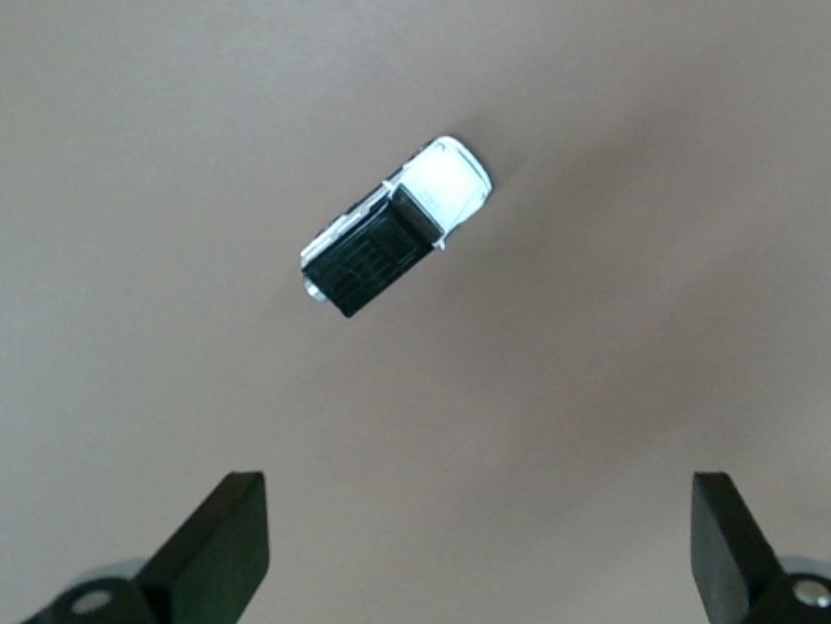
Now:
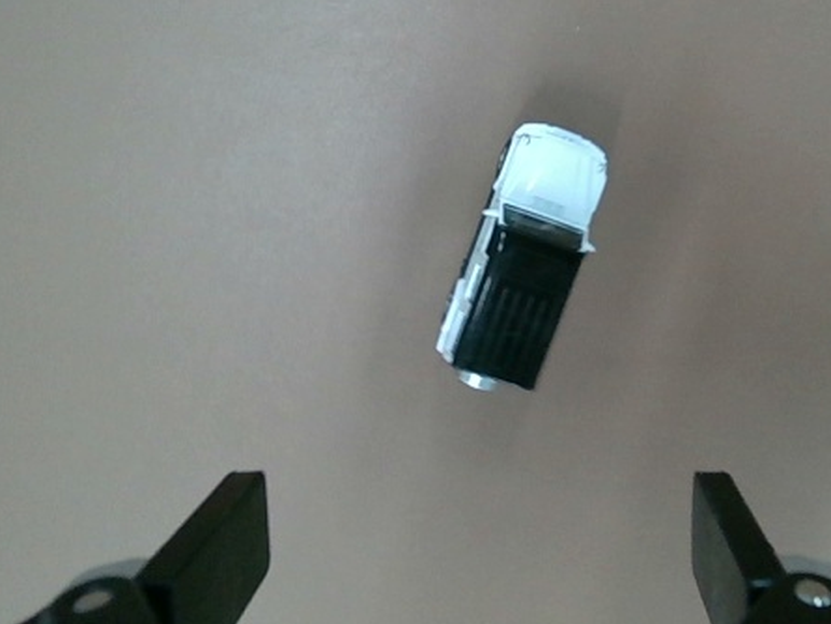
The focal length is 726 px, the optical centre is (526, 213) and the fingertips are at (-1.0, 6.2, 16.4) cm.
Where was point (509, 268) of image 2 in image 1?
[377, 229]
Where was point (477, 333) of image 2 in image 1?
[331, 259]
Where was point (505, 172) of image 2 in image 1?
[414, 162]
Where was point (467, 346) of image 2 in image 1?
[319, 264]
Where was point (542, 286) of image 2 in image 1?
[393, 253]
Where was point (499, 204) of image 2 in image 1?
[397, 182]
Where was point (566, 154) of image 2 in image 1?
[463, 174]
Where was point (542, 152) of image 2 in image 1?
[446, 163]
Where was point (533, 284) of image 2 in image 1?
[387, 248]
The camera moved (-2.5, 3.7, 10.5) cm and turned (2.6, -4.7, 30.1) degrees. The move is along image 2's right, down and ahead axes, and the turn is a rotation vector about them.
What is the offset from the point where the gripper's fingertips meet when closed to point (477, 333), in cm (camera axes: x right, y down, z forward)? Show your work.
Same point in image 1: (331, 259)
Lens distortion: small
Corrected for the turn = (331, 259) rotated by (-2.6, 4.7, -30.1) degrees = (447, 365)
Disparity in y = 365 - 333 = 32 px
Pixels from centre = 365 - 213 = 152 px
Depth = (focal length × move down - pixels from centre × move ahead) / disparity = (726 × 3.7 - 152 × 10.5) / 32 = (2686.2 - 1596) / 32 = 1090.2 / 32 = 34.1 cm
Right of the camera = (x - centre x) × depth / focal length = (477 - 526) × 34.1 / 726 = -2.3 cm
Down from the camera = (y - centre y) × depth / focal length = (333 - 213) × 34.1 / 726 = 5.6 cm
Offset = (right, down, depth) - fingertips = (-2.3, 5.6, 34.1) - (-1.0, 6.2, 16.4) = (-1.3, -0.6, 17.7) cm
Would the fingertips close on that exact spot? no
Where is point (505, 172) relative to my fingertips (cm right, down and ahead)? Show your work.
Same point in image 1: (414, 162)
Lens distortion: small
Corrected for the turn = (414, 162) rotated by (-2.6, 4.7, -30.1) degrees = (470, 241)
Disparity in y = 241 - 172 = 69 px
Pixels from centre = 241 - 213 = 28 px
Depth = (focal length × move down - pixels from centre × move ahead) / disparity = (726 × 3.7 - 28 × 10.5) / 69 = (2686.2 - 294) / 69 = 2392.2 / 69 = 34.7 cm
Right of the camera = (x - centre x) × depth / focal length = (505 - 526) × 34.7 / 726 = -1.0 cm
Down from the camera = (y - centre y) × depth / focal length = (172 - 213) × 34.7 / 726 = -2.0 cm
Offset = (right, down, depth) - fingertips = (-1.0, -2.0, 34.7) - (-1.0, 6.2, 16.4) = (0.0, -8.2, 18.3) cm
Would the fingertips close on that exact spot? no
